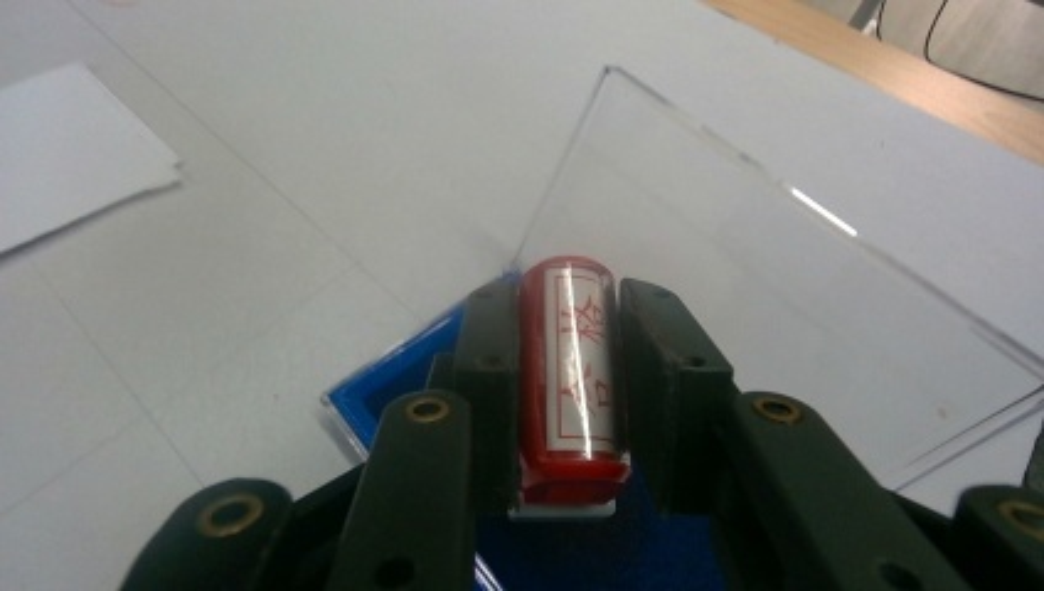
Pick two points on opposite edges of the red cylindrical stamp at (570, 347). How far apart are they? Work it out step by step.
True size: about 4.6 cm
Edge pixels: (566, 257), (577, 503)
Size in the image = sqrt((577 - 566)^2 + (503 - 257)^2) = 246 px
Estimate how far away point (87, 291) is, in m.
0.209
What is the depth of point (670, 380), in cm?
7.5
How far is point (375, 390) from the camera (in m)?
0.180
